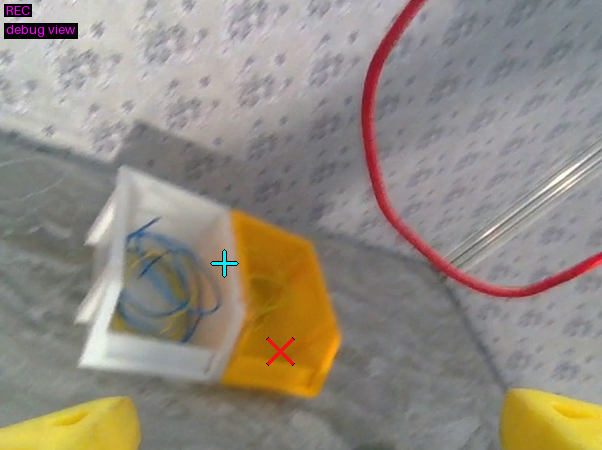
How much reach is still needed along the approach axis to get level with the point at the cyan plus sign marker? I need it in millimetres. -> About 330 millimeters, forward only.
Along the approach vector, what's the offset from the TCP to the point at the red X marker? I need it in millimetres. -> Something like 354 millimeters.
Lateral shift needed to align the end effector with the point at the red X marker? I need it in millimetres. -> Probably 38 millimeters left.
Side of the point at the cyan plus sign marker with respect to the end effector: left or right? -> Hmm, left.
